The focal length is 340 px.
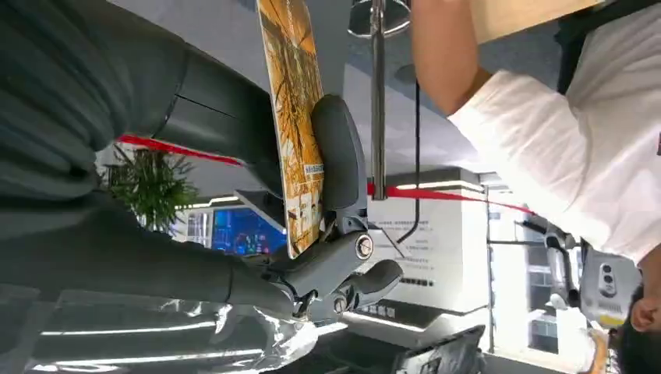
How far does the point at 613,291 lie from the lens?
4.242 ft

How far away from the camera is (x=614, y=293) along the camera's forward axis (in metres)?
1.29

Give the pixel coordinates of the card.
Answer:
(295, 117)

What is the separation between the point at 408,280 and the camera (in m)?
5.18
